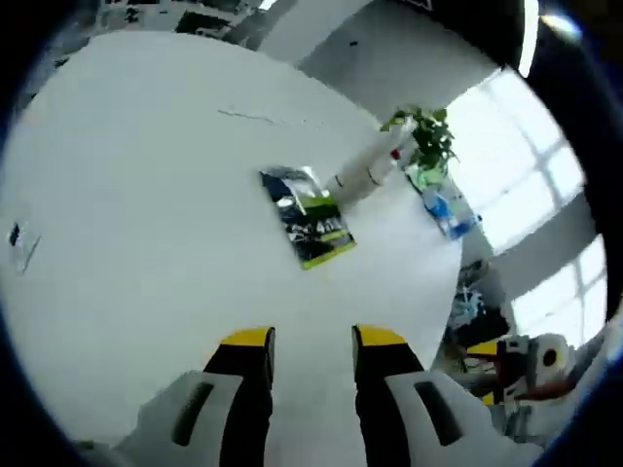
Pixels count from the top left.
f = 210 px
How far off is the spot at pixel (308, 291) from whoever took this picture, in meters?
Around 0.227 m.
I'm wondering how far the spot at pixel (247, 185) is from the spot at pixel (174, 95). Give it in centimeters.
Around 22.8 cm.
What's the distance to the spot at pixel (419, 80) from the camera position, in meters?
Around 1.748 m.
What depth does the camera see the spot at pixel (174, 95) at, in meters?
Around 0.227 m.
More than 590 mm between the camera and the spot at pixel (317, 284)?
No.
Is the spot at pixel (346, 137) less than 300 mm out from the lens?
No.
